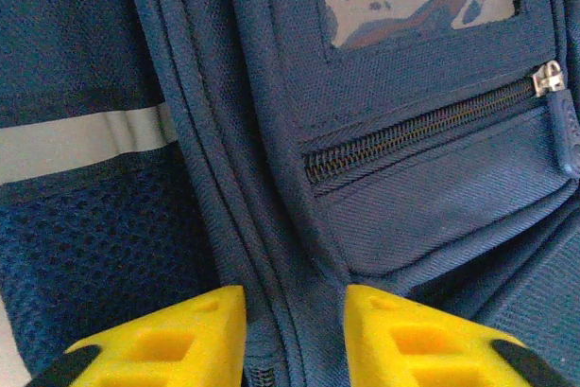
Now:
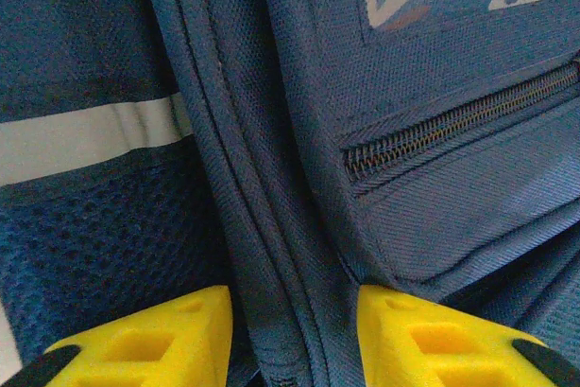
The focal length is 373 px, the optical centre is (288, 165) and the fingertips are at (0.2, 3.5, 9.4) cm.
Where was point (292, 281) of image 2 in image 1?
[268, 276]
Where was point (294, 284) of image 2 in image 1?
[270, 279]
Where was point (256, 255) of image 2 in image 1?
[235, 252]
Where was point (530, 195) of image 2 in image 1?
[488, 199]
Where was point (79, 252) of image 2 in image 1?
[71, 245]
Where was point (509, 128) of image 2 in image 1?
[464, 137]
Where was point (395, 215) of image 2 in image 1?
[354, 214]
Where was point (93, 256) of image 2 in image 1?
[83, 250]
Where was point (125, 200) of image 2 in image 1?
[114, 199]
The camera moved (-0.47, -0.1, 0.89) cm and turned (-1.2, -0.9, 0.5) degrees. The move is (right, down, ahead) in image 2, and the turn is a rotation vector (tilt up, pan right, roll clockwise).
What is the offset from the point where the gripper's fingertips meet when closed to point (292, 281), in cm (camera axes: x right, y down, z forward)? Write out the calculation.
Same point in image 1: (268, 276)
Lens distortion: small
Corrected for the turn = (268, 276) rotated by (1.2, 0.9, -0.5) degrees = (275, 268)
Shift in x = 275 - 292 = -17 px
Pixels from centre = 275 - 288 = -13 px
Depth = (focal length × move right - pixels from centre × move ahead) / shift = (373 × (-0.47) - (-13) × 0.89) / (-17) = (-175.31 - (-11.57)) / (-17) = -163.74 / (-17) = 9.6 cm
Right of the camera = (x - centre x) × depth / focal length = (292 - 288) × 9.6 / 373 = 0.1 cm
Down from the camera = (y - centre y) × depth / focal length = (281 - 165) × 9.6 / 373 = 3.0 cm
From the fingertips = (right, down, depth) - fingertips = (0.1, 3.0, 9.6) - (0.2, 3.5, 9.4) = (-0.1, -0.5, 0.2) cm
Is that point where the fingertips would close? yes
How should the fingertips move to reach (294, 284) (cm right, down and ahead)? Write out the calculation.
Same point in image 1: (270, 279)
Lens distortion: small
Corrected for the turn = (270, 279) rotated by (1.2, 0.9, -0.5) degrees = (277, 271)
Shift in x = 277 - 294 = -17 px
Pixels from centre = 277 - 288 = -11 px
Depth = (focal length × move right - pixels from centre × move ahead) / shift = (373 × (-0.47) - (-11) × 0.89) / (-17) = (-175.31 - (-9.79)) / (-17) = -165.52 / (-17) = 9.7 cm
Right of the camera = (x - centre x) × depth / focal length = (294 - 288) × 9.7 / 373 = 0.2 cm
Down from the camera = (y - centre y) × depth / focal length = (284 - 165) × 9.7 / 373 = 3.1 cm
From the fingertips = (right, down, depth) - fingertips = (0.2, 3.1, 9.7) - (0.2, 3.5, 9.4) = (0.0, -0.4, 0.3) cm
Is that point where the fingertips would close? yes
